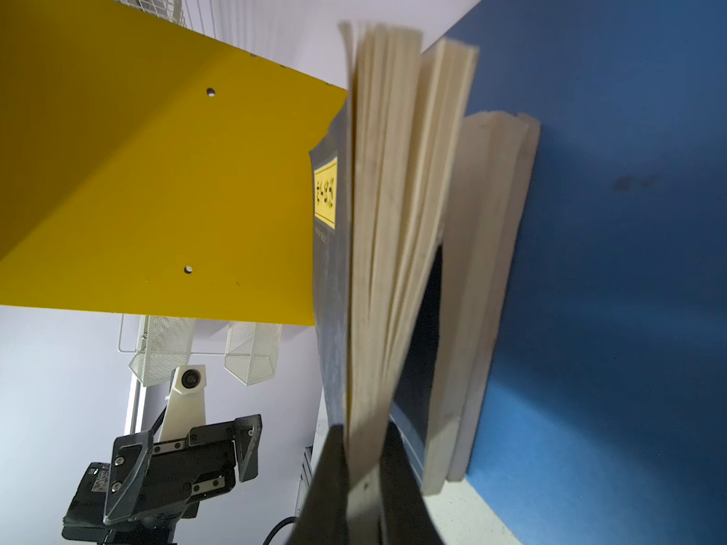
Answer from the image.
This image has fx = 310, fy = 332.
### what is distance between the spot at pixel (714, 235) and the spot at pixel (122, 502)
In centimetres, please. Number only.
41.1

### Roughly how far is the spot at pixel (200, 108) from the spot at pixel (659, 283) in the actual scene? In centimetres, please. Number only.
27.0

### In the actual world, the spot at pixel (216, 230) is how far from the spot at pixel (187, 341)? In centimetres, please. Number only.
44.4

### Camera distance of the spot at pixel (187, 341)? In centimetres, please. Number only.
58.9

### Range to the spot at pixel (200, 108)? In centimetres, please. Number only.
22.2

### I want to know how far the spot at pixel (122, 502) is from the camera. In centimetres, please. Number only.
27.5

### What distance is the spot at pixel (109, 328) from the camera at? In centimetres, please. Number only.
61.6

